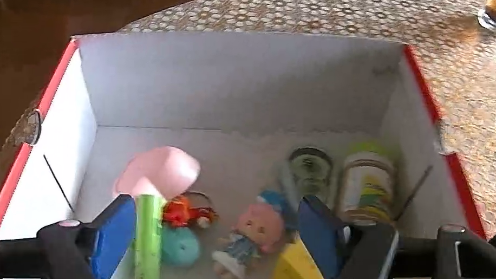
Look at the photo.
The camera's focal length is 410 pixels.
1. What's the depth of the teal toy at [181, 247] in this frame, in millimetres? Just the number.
277
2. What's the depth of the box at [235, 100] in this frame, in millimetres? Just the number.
356
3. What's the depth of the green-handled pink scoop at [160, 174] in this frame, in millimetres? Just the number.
295
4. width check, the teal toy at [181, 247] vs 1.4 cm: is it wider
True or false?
True
